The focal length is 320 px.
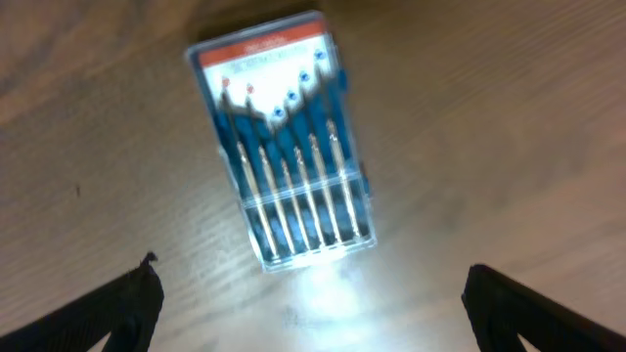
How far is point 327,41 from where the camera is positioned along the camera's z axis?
16.4 centimetres

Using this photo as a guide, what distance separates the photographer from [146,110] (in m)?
0.171

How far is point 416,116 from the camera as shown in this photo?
183 mm

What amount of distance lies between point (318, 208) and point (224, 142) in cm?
6.5

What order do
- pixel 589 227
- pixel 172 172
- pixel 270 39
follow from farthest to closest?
pixel 589 227 > pixel 172 172 > pixel 270 39

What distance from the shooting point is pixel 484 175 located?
0.196 metres

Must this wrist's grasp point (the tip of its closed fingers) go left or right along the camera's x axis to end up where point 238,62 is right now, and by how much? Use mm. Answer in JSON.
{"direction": "left", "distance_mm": 37}

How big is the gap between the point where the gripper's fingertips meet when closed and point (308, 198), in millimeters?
92

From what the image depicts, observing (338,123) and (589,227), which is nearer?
(338,123)

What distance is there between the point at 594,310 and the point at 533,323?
0.810ft

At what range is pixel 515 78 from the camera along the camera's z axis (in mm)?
180

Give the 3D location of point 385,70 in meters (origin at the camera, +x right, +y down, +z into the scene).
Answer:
(0.042, -0.057, 0.174)

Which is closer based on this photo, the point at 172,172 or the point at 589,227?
the point at 172,172

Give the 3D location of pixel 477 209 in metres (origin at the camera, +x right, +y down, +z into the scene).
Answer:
(0.108, 0.023, 0.203)

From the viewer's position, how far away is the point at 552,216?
0.209 metres

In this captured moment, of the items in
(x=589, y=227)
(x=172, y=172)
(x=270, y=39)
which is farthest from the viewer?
(x=589, y=227)

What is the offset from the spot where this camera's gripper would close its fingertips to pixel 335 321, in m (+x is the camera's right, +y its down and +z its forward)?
(0.018, 0.068, 0.127)

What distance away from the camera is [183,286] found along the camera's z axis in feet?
0.673

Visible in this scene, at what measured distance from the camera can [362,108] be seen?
0.588ft

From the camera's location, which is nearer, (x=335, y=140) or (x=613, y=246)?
(x=335, y=140)

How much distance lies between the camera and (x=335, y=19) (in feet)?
0.539

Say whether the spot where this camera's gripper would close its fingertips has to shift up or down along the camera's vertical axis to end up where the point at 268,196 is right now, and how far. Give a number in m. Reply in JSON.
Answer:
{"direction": "up", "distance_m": 0.022}

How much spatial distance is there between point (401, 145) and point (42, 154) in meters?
0.203

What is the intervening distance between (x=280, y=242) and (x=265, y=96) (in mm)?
86

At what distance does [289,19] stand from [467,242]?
0.580 ft

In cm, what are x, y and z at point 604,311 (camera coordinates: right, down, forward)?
(22.1, 10.3, 23.6)

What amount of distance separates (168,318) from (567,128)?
28.2 centimetres
